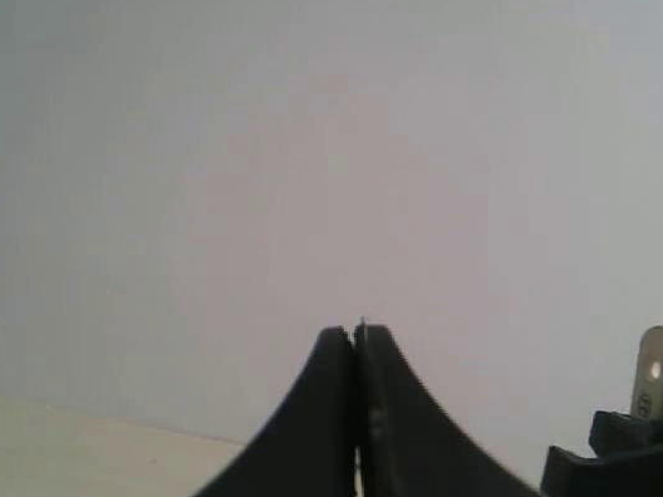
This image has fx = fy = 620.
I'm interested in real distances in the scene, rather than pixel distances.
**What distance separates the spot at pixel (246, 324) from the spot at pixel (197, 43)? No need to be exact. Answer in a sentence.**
The estimated distance from the spot at pixel (197, 43) to the spot at pixel (246, 324) is 0.26 meters.

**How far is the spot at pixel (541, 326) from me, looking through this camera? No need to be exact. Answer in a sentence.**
The distance between the lens and the spot at pixel (541, 326) is 0.54 meters.

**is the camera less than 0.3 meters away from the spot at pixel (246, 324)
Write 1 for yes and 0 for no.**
0

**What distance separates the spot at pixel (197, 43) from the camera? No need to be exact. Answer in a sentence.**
From the viewpoint of this photo, the spot at pixel (197, 43) is 0.54 meters away.

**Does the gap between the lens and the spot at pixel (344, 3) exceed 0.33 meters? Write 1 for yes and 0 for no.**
1

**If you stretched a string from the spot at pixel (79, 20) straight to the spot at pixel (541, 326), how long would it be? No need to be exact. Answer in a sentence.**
Going straight from the spot at pixel (79, 20) to the spot at pixel (541, 326) covers 0.49 meters.

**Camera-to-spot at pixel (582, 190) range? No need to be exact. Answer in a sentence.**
The camera depth at the spot at pixel (582, 190) is 0.53 meters.

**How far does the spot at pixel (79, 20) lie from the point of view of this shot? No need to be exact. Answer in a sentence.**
The camera depth at the spot at pixel (79, 20) is 0.55 meters.

